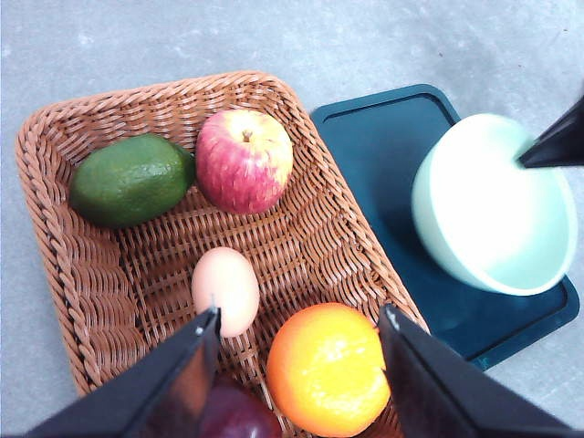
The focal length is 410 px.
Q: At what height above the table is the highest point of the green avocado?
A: 0.067 m
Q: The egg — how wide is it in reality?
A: 0.042 m
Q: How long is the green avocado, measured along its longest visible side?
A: 0.084 m
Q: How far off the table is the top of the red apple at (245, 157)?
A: 0.083 m
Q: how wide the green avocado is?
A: 0.055 m
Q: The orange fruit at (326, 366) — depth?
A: 0.239 m
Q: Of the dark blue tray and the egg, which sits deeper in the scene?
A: the dark blue tray
